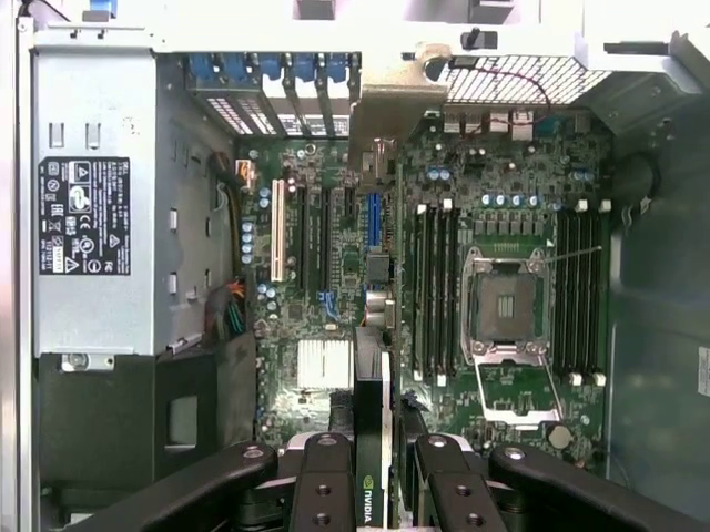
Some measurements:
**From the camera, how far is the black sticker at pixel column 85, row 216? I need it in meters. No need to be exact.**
0.24 meters

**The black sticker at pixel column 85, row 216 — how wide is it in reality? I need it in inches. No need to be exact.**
2 inches

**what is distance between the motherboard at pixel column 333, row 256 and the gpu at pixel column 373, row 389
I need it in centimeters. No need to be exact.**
26 centimeters

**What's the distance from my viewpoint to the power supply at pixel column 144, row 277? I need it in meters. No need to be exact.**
0.24 meters

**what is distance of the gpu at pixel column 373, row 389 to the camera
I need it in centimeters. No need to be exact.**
13 centimeters

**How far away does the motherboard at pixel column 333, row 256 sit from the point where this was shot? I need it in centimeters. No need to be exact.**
38 centimeters

